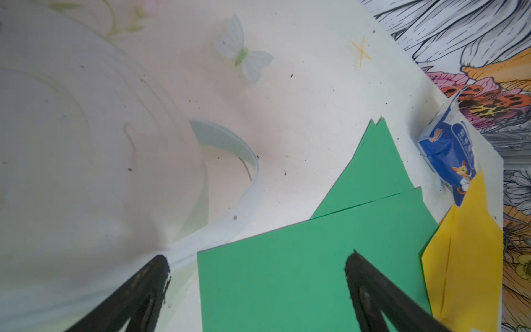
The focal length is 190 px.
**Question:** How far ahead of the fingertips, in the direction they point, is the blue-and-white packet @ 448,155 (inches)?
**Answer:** About 6.2 inches.

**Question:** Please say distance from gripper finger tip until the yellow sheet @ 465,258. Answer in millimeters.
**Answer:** I estimate 430 millimeters.

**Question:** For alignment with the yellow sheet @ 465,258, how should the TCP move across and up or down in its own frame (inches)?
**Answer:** It's 13.9 inches to the right and 7.7 inches down in the gripper's frame.

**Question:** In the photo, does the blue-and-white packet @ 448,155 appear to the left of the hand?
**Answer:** No

